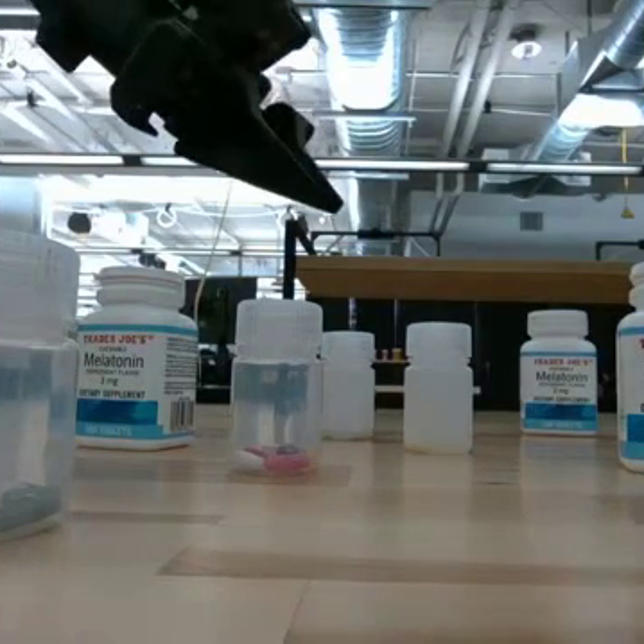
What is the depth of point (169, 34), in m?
0.28
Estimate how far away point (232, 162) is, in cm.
33.5
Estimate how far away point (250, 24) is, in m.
0.35
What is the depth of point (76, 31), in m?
0.37
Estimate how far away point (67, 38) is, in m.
0.38
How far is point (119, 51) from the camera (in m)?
0.36
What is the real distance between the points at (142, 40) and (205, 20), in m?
0.08
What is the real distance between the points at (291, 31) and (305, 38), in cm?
1.6
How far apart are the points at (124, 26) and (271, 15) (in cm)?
9.4
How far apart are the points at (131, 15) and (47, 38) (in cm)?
6.0
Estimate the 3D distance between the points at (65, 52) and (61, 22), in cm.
2.1
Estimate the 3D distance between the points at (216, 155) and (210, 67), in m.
0.05
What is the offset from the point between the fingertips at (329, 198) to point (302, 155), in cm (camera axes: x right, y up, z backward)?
-2.1, 3.5, -3.0
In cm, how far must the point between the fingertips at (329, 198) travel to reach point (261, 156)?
5.1
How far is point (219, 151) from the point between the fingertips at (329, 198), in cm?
7.1
